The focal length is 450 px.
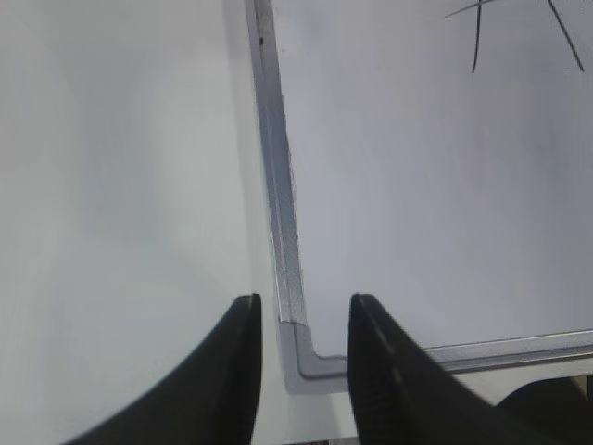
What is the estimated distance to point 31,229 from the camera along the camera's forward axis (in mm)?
318

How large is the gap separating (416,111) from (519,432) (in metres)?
0.287

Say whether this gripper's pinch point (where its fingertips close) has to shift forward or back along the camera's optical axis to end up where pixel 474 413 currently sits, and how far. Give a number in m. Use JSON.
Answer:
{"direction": "back", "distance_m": 0.051}

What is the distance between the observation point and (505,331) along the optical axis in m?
0.327

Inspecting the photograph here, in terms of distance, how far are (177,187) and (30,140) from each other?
0.348 ft

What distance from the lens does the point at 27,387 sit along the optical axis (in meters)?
0.316

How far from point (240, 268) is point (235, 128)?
9.9 cm

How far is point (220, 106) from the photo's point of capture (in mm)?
324

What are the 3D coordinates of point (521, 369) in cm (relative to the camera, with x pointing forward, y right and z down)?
(32.8, 16.0, 11.6)

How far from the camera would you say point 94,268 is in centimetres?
31.9

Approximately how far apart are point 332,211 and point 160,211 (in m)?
0.121

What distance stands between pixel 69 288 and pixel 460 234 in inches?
10.87

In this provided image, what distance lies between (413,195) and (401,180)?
1.4 cm

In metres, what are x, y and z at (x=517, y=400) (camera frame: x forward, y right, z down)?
(0.328, 0.157, 0.138)

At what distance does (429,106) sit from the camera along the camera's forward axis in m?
0.328

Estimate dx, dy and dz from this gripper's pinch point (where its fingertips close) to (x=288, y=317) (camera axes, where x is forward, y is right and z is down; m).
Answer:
(0.201, -0.008, 0.042)

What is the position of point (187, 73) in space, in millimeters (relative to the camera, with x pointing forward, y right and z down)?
(324, -77, -95)

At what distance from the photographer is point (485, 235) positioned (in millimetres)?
327

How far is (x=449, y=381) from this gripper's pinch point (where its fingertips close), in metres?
0.047

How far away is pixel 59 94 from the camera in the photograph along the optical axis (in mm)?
321

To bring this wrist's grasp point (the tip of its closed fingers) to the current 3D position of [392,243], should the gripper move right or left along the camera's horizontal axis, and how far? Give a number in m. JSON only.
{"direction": "right", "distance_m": 0.066}

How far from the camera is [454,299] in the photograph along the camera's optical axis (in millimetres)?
326
